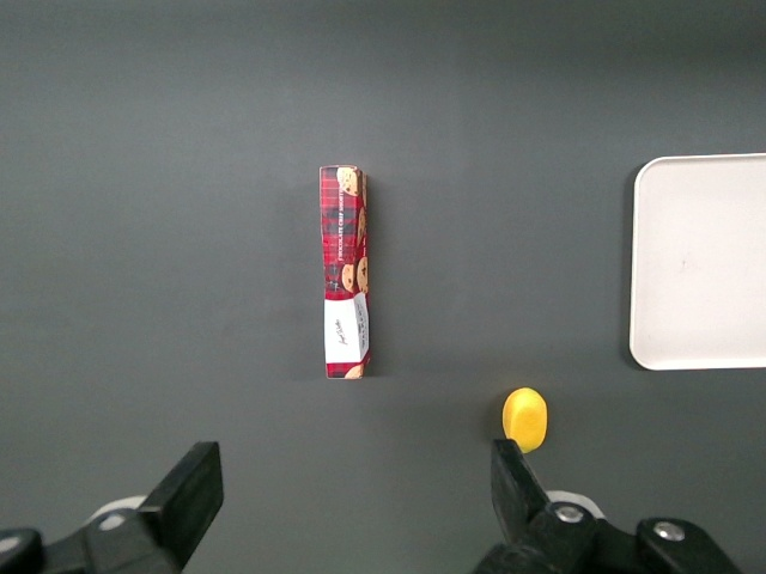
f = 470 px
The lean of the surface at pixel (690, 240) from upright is 89 deg.
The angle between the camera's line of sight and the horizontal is 84 deg.
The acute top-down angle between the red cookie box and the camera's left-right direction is 89 deg.
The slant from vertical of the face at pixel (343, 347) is 85 deg.
